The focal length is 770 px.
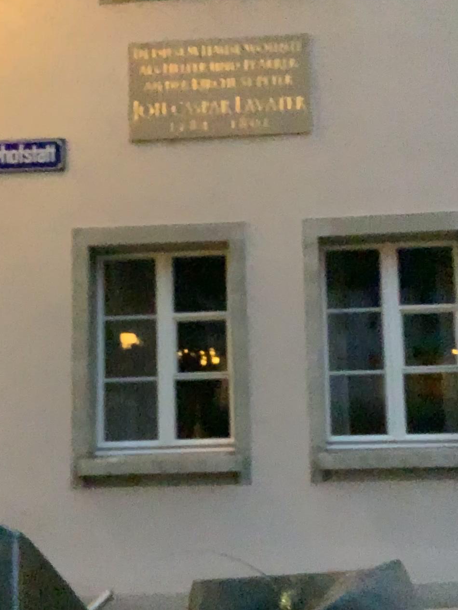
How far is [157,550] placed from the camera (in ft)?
14.9

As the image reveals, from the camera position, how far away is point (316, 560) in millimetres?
4468

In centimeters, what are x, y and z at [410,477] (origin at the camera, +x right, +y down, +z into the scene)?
(107, 102, 449)

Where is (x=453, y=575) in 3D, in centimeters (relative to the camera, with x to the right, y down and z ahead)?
(129, 156, 435)

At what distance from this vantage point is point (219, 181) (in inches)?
193

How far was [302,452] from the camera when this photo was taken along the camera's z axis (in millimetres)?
4567

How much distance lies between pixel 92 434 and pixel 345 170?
2.28m

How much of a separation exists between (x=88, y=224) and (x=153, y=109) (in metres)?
0.86

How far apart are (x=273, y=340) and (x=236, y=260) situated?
552 millimetres

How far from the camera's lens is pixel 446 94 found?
491cm

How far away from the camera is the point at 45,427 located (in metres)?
4.75

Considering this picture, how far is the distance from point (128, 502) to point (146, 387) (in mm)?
731

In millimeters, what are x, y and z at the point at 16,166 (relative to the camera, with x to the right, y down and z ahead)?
(-1365, -886, 5072)

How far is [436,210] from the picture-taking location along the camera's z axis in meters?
4.71

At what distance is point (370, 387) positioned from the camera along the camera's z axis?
480 centimetres

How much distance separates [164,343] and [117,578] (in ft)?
4.76

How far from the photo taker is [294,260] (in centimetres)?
478

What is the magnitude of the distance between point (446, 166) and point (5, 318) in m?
2.90
